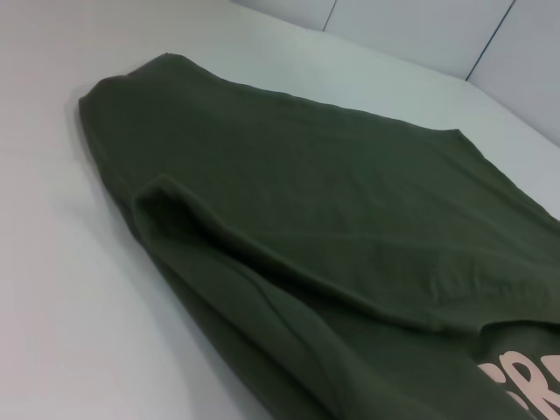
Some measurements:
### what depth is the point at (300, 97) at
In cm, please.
59.8

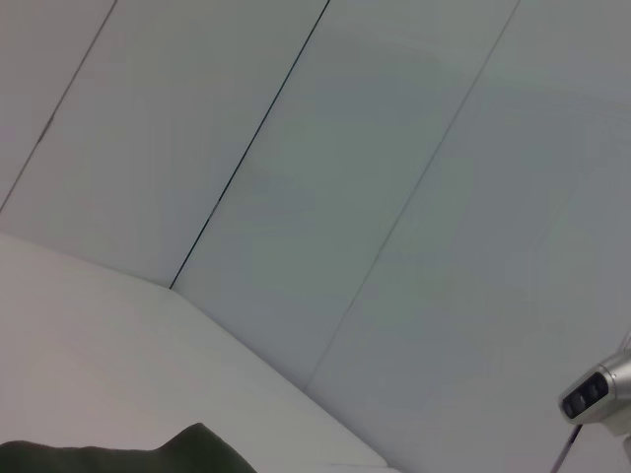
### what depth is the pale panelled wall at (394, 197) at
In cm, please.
103.3

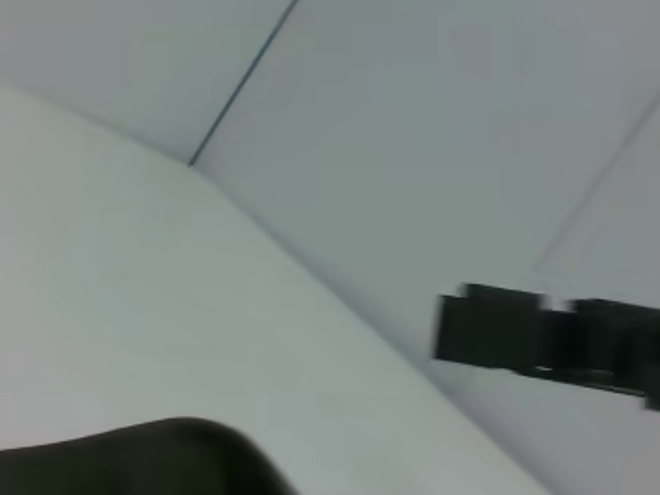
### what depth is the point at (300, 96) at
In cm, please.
115.5

